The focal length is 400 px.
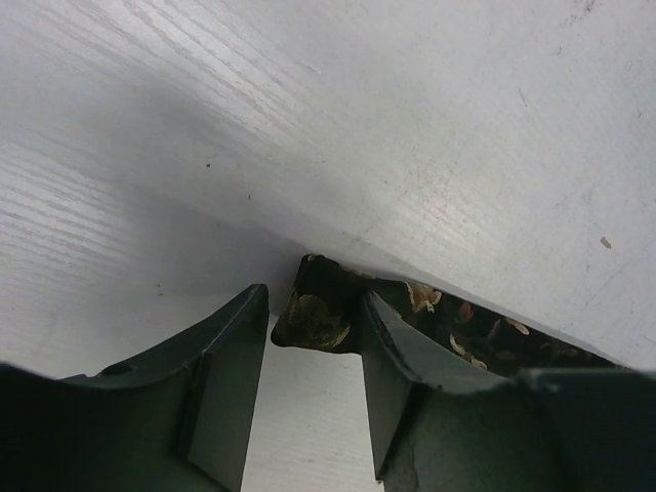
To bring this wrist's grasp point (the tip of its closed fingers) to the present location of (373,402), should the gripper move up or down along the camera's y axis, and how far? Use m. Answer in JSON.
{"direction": "down", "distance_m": 0.018}

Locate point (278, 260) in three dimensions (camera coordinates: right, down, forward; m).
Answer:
(-0.018, 0.004, 0.156)

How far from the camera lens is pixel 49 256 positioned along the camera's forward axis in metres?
0.126

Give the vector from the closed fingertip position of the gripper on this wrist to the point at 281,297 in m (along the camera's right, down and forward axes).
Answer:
(-0.013, 0.002, 0.012)

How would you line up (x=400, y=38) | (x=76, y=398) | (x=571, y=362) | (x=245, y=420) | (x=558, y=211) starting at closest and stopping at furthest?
(x=76, y=398) → (x=245, y=420) → (x=400, y=38) → (x=558, y=211) → (x=571, y=362)

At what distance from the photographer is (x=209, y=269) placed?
14.7cm

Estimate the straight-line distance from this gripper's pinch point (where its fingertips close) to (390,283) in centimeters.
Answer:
4.1

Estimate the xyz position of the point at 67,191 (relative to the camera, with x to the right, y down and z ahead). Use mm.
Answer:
(-79, -18, 122)

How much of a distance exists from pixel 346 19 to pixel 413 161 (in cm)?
5.8

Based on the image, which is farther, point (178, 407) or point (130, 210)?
point (130, 210)

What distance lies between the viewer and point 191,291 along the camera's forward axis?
5.79 inches

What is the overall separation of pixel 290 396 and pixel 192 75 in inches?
5.28

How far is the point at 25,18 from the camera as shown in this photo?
0.347 ft

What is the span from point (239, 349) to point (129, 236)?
61 mm

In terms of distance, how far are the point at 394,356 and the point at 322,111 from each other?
0.308 ft

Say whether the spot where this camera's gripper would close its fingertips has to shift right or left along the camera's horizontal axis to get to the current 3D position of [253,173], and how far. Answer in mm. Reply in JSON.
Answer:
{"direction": "left", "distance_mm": 20}

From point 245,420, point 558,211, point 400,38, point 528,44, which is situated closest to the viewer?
point 245,420

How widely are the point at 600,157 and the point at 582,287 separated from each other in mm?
76

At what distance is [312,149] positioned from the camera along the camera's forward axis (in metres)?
0.146

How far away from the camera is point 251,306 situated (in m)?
0.119

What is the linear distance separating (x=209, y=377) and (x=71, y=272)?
0.082 metres

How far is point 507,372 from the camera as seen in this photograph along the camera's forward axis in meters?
0.211

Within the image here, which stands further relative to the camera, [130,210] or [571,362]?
[571,362]

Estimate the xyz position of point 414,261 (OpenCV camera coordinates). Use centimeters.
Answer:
(4.0, 0.5, 18.1)

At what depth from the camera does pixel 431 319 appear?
0.610 ft

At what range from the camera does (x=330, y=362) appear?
0.181 metres
